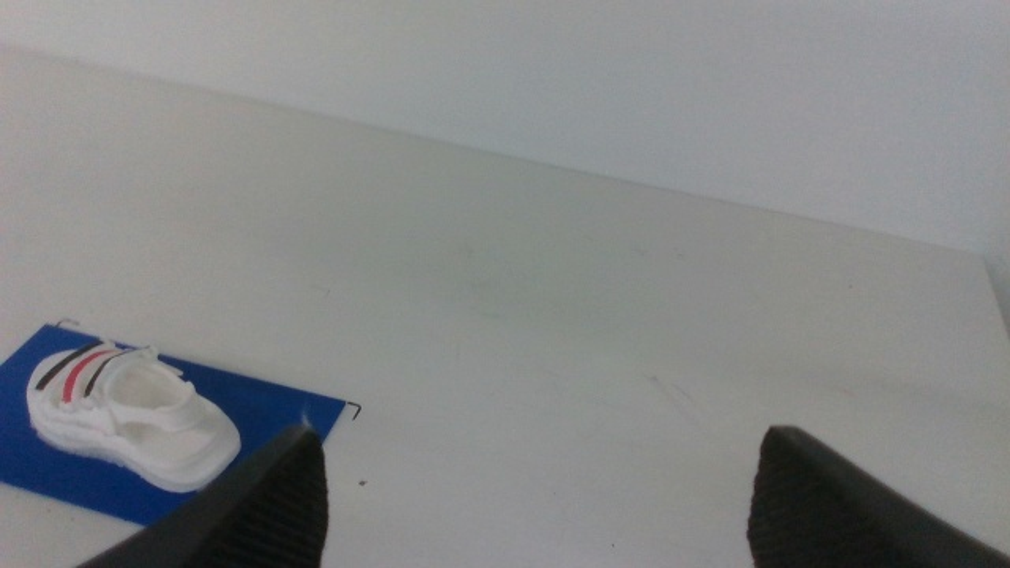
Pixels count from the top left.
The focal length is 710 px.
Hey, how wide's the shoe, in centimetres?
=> 5.7
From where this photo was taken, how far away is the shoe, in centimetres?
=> 35.2
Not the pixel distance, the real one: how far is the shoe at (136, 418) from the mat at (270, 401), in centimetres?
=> 7.4
